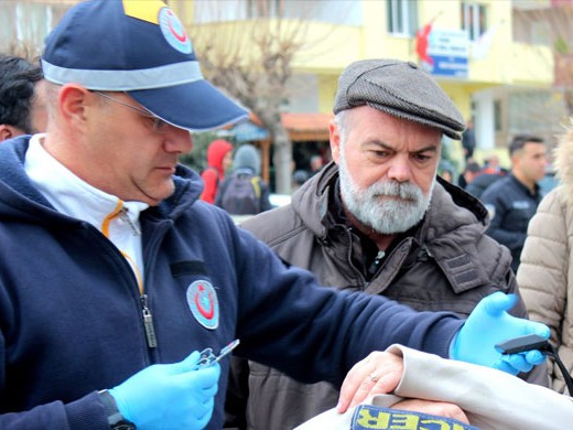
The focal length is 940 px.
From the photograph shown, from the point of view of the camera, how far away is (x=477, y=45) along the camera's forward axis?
2921cm

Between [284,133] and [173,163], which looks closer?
[173,163]

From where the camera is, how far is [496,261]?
2766 millimetres

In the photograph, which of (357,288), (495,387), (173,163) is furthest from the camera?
(357,288)

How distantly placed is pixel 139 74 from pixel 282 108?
78.5ft

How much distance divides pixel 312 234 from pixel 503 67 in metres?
28.8

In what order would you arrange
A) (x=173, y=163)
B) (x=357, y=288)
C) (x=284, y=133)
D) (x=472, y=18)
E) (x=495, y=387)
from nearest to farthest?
(x=495, y=387), (x=173, y=163), (x=357, y=288), (x=284, y=133), (x=472, y=18)

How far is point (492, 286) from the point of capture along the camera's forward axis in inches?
107

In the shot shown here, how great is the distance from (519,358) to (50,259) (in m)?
1.03

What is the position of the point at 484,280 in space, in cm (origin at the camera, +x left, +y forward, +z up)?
(-57, 269, -19)

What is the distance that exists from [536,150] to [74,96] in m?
6.31

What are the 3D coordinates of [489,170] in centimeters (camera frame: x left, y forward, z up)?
(-238, 1084, 52)

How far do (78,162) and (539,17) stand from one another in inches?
1093

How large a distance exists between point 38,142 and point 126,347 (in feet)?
1.67

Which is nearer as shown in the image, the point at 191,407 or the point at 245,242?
the point at 191,407

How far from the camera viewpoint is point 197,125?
2.02 metres

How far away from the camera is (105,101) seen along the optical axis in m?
1.98

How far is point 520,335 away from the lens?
2.15 metres

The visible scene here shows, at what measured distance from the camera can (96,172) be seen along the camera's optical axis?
6.54 feet

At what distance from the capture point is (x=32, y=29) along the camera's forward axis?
15.5 metres

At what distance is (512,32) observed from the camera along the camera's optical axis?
32.2 metres

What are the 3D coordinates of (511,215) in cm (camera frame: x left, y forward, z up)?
(-184, 758, 0)

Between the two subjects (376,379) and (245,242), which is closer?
(376,379)
